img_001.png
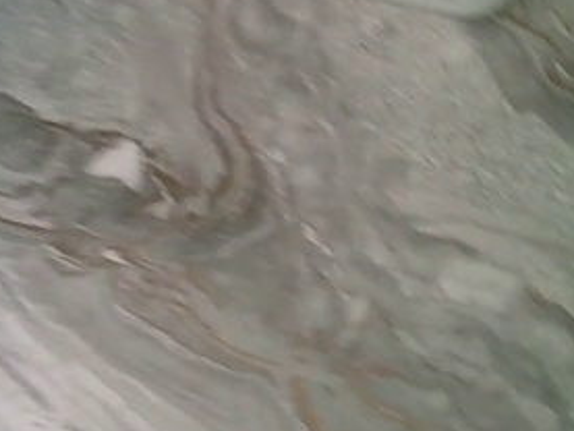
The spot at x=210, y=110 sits 0.296 m from the camera.
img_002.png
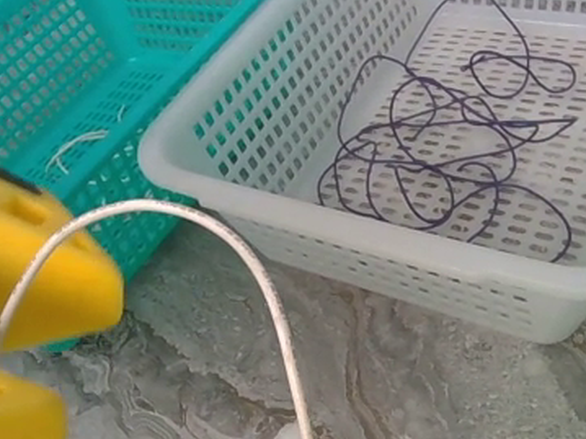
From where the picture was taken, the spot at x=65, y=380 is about 0.384 m away.
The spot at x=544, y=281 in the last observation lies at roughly 0.227 m from the camera.
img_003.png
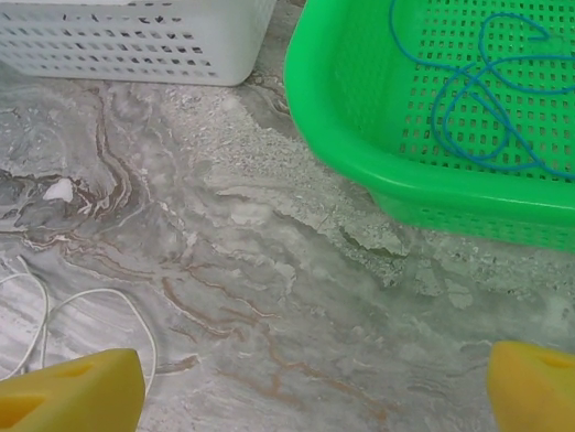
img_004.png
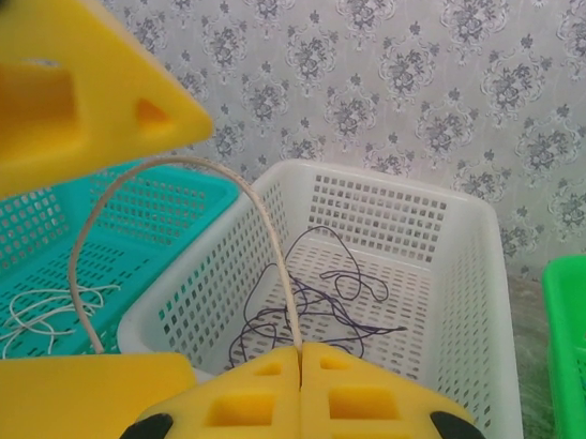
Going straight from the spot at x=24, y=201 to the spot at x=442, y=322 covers 0.481 m.
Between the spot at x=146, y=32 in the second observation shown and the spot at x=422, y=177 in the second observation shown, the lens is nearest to the spot at x=422, y=177 in the second observation shown.
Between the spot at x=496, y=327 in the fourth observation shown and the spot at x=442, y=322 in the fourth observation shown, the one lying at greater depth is the spot at x=442, y=322 in the fourth observation shown.
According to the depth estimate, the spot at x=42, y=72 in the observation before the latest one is 0.334 m from the camera.
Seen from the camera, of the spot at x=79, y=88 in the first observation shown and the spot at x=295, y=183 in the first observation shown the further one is the spot at x=79, y=88 in the first observation shown.
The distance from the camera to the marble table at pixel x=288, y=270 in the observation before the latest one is 0.238 m.
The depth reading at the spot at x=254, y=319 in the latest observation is 0.425 m.
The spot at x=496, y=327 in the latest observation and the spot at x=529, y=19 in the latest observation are 0.320 m apart.
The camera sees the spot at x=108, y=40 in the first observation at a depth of 0.325 m.
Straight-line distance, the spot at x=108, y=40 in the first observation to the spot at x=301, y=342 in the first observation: 0.154 m.
